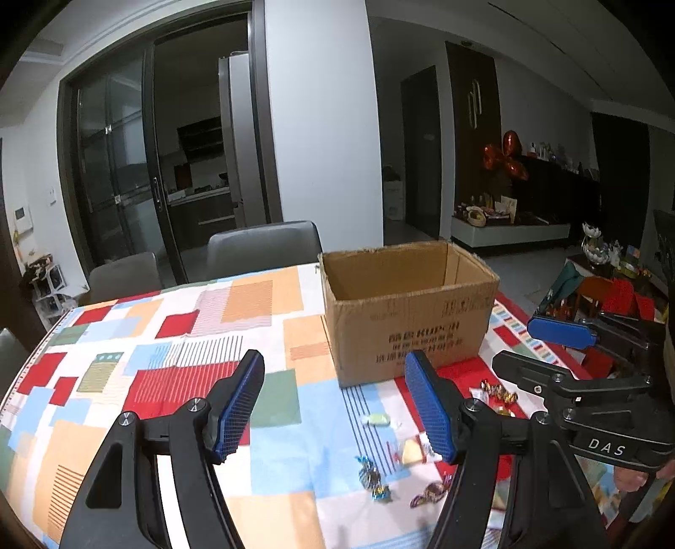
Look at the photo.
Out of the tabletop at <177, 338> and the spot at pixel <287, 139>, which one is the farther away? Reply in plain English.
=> Probably the spot at pixel <287, 139>.
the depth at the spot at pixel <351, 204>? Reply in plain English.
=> Close to 1.45 meters.
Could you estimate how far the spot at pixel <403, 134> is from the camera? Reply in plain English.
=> 3.16 meters, roughly.
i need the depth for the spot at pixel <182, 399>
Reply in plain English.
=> Roughly 0.34 meters.
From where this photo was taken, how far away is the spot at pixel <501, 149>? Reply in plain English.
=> It's about 2.09 meters away.
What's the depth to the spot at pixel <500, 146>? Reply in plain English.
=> 2.08 meters from the camera.
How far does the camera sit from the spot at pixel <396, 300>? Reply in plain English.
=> About 0.28 meters from the camera.
